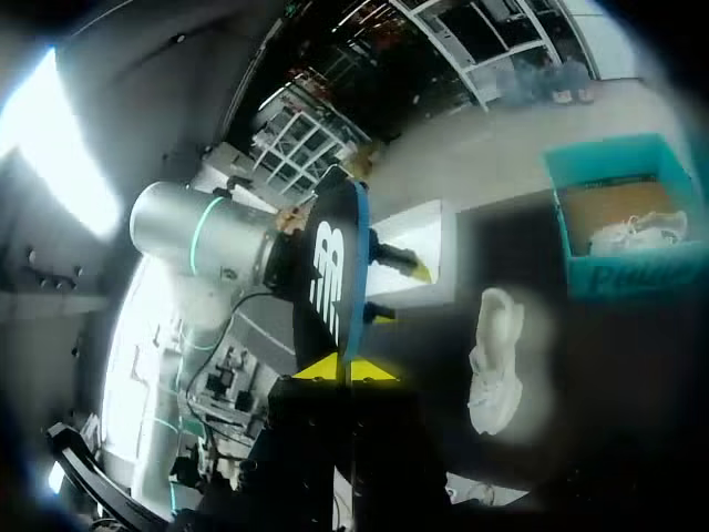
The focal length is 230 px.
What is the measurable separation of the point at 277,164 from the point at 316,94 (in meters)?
2.007

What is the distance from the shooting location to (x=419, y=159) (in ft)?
8.246

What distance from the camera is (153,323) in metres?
3.109

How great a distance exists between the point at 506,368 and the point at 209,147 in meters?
5.825

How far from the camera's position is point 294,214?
199.86 inches

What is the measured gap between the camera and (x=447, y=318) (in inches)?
21.47

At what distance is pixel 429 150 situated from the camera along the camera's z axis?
95.87 inches

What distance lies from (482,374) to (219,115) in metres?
5.214

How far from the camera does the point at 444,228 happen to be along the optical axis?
588 mm

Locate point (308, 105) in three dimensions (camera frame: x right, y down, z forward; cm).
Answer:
(-54.9, -231.9, 270.8)

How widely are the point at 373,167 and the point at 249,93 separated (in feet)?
9.632

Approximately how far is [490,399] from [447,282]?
11.89 inches

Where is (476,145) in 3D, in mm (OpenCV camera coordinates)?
(1281, -1218, 1817)

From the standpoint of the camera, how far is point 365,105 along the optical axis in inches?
143.38

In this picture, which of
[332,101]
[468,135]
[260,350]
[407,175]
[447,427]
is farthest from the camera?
[332,101]

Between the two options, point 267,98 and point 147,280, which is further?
point 267,98

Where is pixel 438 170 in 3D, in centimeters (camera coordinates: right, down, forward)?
(93.9, -102.3, 213.8)

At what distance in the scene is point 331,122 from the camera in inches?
120.08

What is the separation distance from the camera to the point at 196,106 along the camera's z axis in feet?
8.758

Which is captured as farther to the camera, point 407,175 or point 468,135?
point 407,175

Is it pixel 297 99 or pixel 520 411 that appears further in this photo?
pixel 297 99

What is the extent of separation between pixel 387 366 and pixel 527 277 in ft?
1.439

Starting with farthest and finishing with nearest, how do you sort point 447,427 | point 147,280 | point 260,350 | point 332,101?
point 147,280, point 332,101, point 260,350, point 447,427
